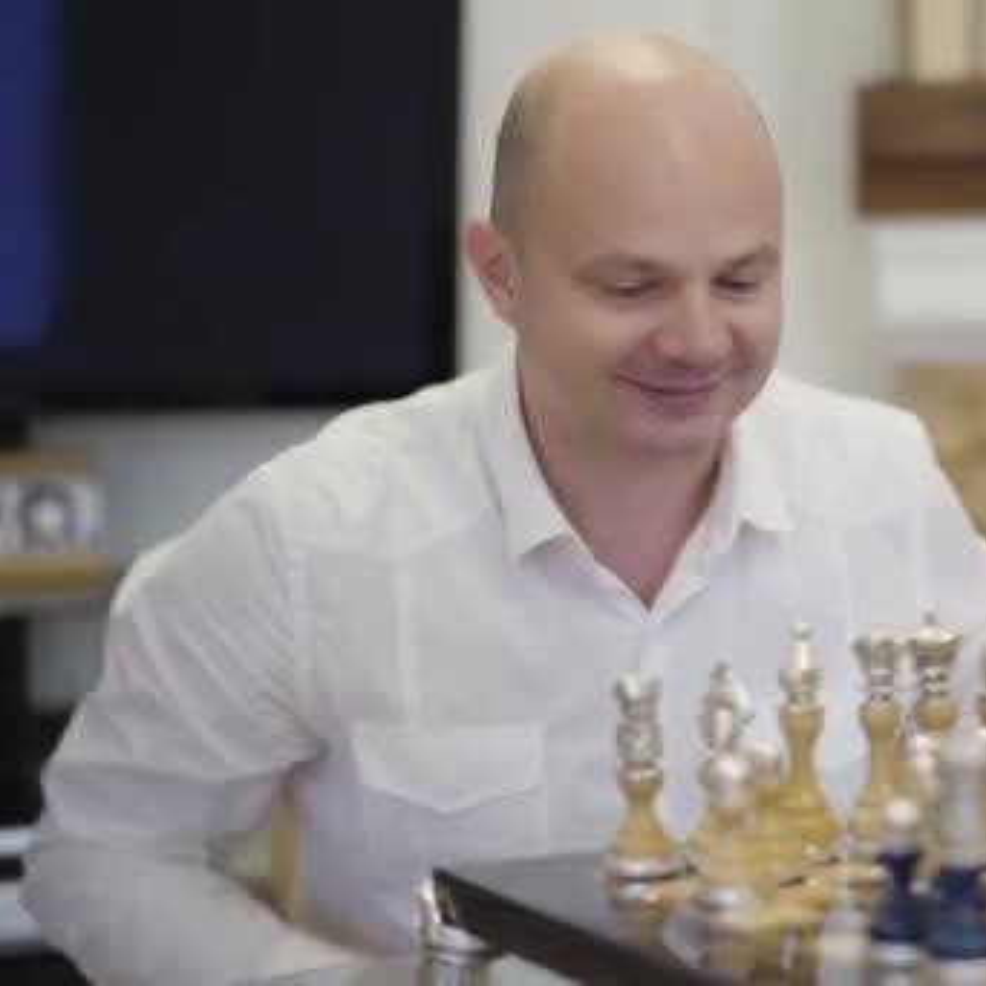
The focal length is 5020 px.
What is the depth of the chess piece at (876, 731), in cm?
229.6
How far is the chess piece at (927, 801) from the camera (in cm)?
204.0
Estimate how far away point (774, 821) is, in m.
2.180
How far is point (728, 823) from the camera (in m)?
2.115
